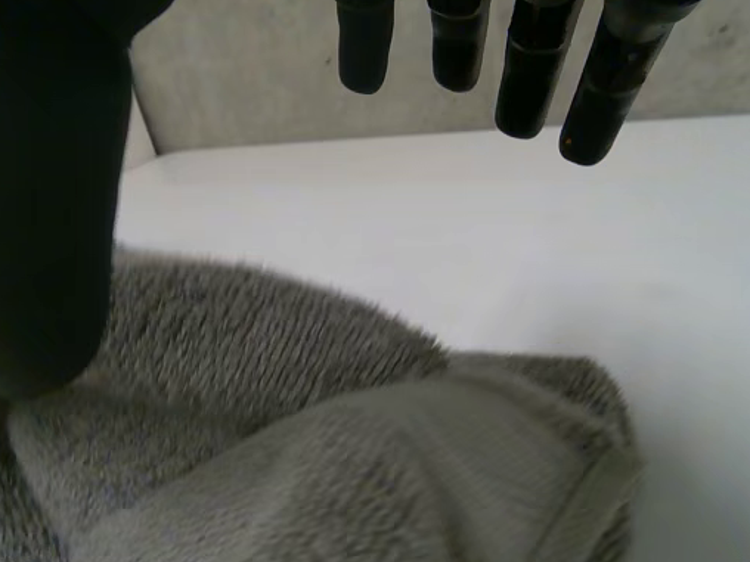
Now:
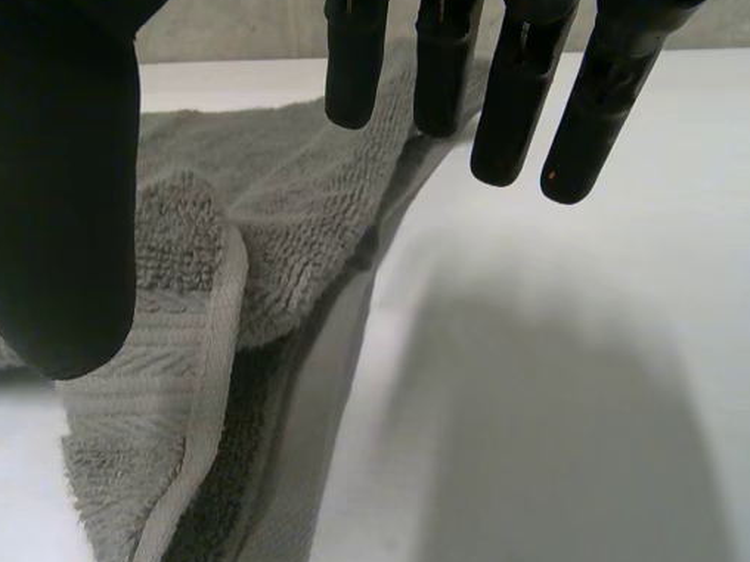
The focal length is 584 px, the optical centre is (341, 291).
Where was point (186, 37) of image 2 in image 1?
[384, 112]
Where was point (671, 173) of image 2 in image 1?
out of view
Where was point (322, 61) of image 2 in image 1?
hidden
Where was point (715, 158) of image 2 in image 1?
out of view
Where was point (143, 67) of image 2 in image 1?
[340, 142]
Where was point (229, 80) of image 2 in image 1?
[434, 158]
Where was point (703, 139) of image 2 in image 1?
out of view
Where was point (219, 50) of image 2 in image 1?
[417, 123]
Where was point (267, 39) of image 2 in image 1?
[470, 109]
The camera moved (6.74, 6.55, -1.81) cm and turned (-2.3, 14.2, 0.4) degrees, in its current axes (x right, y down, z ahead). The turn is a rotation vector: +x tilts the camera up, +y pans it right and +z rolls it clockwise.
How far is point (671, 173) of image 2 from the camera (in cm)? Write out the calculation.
In image 1: out of view, so can't triangulate
Depth ≈ 38.2 cm
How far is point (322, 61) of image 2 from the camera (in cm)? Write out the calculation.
In image 1: hidden, so can't triangulate
Depth ≈ 67.9 cm
